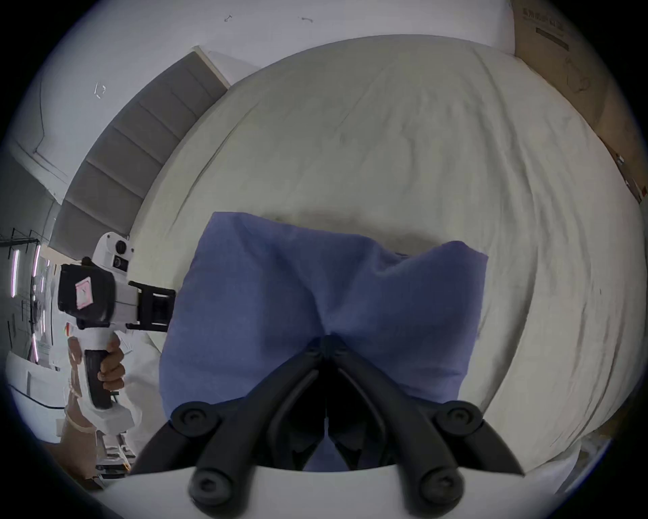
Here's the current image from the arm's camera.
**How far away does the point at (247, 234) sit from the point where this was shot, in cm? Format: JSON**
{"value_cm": 14.9}

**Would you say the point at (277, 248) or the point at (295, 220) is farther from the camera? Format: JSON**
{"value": "point at (295, 220)"}

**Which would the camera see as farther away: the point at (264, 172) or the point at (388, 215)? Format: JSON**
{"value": "point at (264, 172)"}

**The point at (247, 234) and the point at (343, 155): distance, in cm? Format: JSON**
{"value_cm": 12.3}

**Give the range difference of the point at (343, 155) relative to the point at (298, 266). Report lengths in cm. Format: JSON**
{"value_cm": 3.8}

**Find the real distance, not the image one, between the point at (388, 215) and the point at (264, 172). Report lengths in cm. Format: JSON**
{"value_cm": 16.2}

